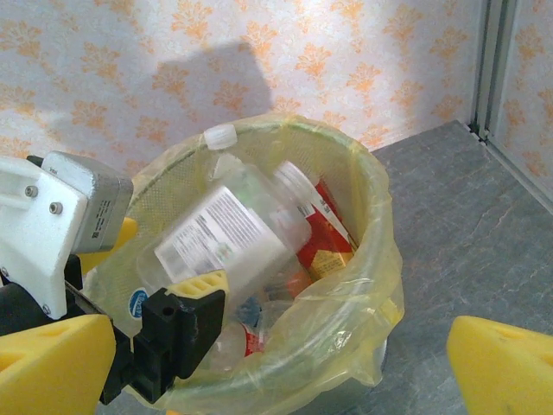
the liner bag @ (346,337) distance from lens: 198 millimetres.
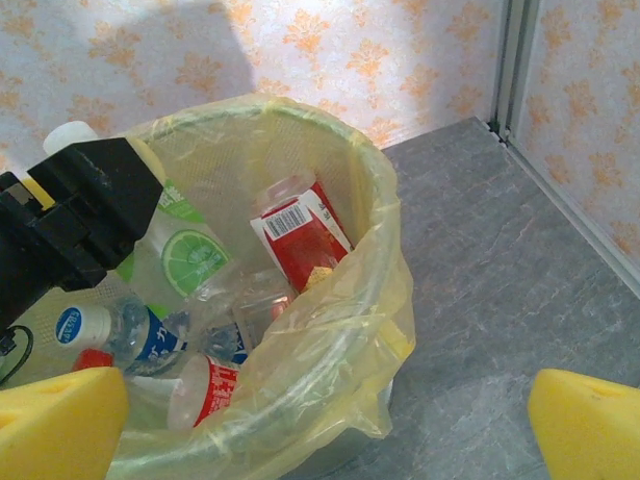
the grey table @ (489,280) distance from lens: 489 millimetres.
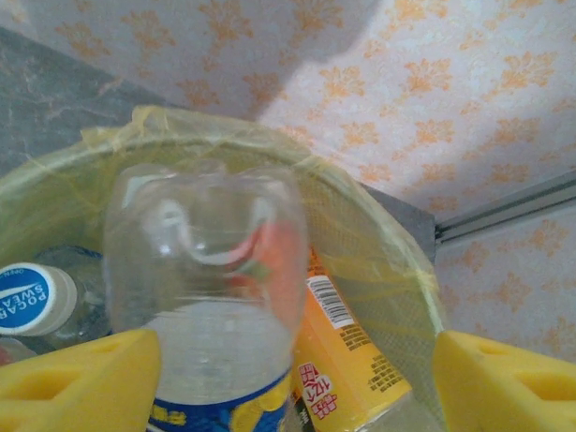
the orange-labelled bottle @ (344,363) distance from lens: 182 millimetres.
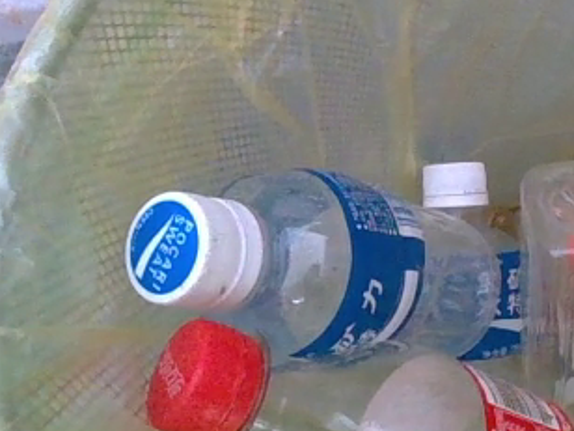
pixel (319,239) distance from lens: 213 millimetres.
